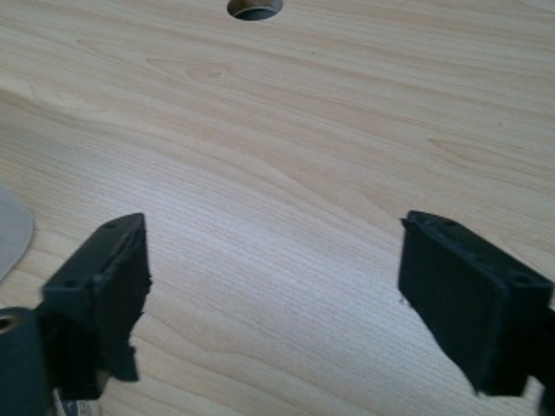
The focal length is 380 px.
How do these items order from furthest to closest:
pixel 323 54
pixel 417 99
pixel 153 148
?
1. pixel 323 54
2. pixel 417 99
3. pixel 153 148

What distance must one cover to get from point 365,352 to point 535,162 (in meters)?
0.153

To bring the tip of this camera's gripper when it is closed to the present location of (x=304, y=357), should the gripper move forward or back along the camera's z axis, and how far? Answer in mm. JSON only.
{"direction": "forward", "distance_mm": 57}

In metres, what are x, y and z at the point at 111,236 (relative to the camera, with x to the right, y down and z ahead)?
(-0.037, 0.006, 0.082)

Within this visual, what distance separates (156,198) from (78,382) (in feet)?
0.529

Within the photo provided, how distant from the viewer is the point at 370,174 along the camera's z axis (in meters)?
0.227

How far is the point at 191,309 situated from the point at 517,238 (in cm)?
16.9

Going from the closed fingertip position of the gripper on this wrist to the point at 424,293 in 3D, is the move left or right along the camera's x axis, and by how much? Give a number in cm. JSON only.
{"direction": "right", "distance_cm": 3.6}

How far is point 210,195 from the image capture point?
21.9cm

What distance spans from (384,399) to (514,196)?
5.23 inches

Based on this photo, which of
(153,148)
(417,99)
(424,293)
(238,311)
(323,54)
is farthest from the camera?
(323,54)

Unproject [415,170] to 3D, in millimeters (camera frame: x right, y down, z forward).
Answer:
(80, -22, 228)

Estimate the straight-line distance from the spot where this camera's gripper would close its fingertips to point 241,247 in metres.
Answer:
0.091

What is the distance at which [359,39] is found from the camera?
30.0cm

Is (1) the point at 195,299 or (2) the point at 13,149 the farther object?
(2) the point at 13,149

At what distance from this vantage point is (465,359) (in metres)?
0.078

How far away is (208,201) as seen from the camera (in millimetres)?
217

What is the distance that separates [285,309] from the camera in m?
0.182

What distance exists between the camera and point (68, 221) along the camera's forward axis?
0.209 metres

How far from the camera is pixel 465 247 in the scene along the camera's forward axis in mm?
82

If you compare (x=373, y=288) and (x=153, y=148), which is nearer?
(x=373, y=288)

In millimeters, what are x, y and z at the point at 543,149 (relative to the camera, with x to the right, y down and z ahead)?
(155, -34, 236)

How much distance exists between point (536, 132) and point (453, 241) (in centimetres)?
20.5

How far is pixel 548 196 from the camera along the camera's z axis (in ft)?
0.713

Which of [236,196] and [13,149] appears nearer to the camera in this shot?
[236,196]

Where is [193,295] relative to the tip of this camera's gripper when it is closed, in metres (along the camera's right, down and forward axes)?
(-0.040, 0.037, 0.073)

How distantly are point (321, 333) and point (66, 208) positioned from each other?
0.530ft
